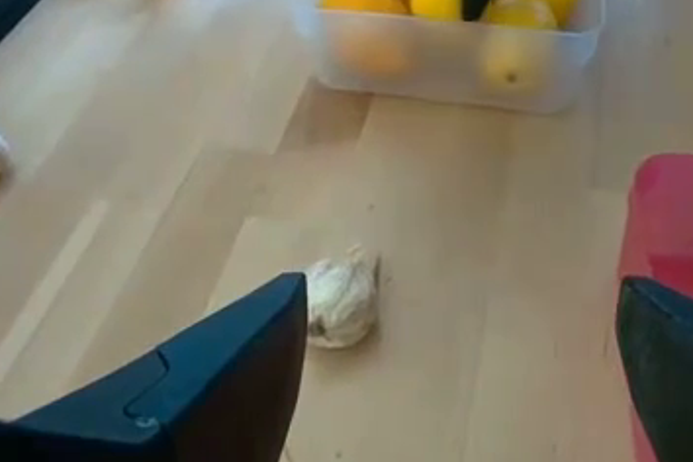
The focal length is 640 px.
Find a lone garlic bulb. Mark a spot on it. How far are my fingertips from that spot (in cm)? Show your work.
Where the fingertips would meet: at (457, 311), depth: about 11.0 cm
Lone garlic bulb: at (339, 296), depth: about 28.2 cm
Ahead = object depth - fingertip depth = 28.2 - 11.0 = 17.2 cm
Right of the fingertips: about -3.6 cm
Down from the fingertips: about 2.4 cm
Distance = sqrt(ahead^2 + right^2 + down^2) = sqrt(17.2^2 + (-3.6)^2 + 2.4^2) = 17.7 cm
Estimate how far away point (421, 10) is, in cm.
39.0
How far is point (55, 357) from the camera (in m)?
0.308
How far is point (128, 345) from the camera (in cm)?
31.0
